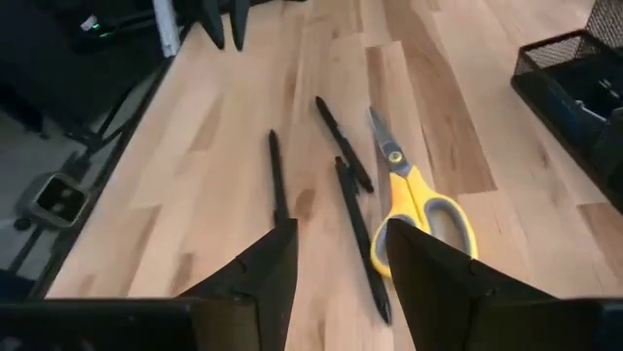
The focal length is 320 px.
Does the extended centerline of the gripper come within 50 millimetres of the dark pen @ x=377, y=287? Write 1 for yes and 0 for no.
0
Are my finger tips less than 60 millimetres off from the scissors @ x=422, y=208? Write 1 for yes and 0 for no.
0
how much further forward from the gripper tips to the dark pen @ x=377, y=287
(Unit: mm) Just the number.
74
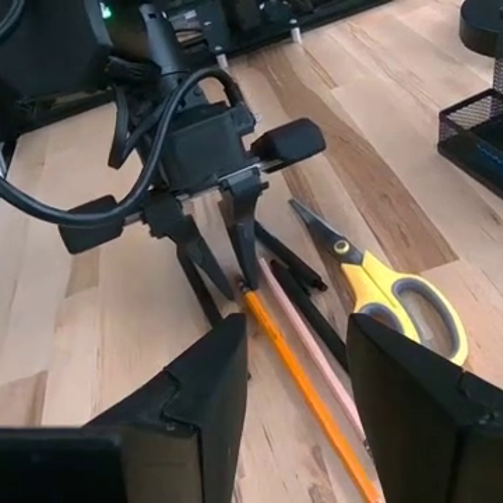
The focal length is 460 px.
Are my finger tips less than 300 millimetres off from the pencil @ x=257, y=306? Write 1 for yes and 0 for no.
1
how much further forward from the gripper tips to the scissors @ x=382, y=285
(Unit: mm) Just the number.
173
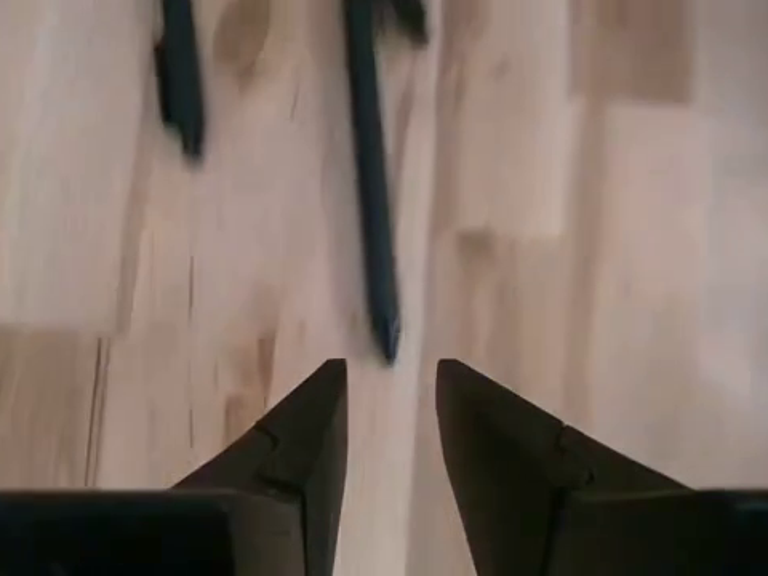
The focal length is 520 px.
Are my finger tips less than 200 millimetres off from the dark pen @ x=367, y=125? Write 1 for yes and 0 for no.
1
